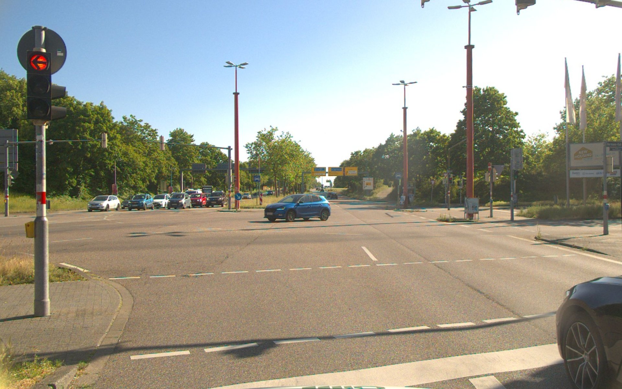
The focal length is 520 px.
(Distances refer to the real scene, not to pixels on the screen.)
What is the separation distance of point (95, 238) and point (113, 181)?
6433cm

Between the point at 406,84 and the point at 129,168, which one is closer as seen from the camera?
the point at 406,84

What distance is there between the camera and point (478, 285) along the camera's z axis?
29.6 ft

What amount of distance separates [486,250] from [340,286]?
7.25 m

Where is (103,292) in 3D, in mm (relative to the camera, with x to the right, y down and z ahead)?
(-3345, 1525, 8239)

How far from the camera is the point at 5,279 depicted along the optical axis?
9.15 metres

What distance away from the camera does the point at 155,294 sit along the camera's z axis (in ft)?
26.8

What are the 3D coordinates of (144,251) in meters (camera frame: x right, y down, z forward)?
(-4.51, 1.51, 13.79)

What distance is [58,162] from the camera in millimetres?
65342

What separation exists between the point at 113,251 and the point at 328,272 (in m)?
6.51

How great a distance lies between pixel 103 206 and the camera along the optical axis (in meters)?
48.8

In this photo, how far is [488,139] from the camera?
62.5 metres

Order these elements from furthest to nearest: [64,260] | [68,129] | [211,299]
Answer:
[68,129] → [64,260] → [211,299]

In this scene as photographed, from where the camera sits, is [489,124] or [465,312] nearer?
[465,312]

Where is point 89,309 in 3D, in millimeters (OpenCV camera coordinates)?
(-3074, 1525, 7108)

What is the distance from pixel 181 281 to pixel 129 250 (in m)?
5.31

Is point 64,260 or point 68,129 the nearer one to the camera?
point 64,260

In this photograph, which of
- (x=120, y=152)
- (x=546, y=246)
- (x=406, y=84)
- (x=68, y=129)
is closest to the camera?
(x=546, y=246)

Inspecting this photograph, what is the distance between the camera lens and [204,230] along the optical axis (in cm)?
2110

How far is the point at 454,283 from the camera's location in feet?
30.4

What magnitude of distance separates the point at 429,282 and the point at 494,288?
115cm

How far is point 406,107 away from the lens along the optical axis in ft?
181

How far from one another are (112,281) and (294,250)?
5.63 metres
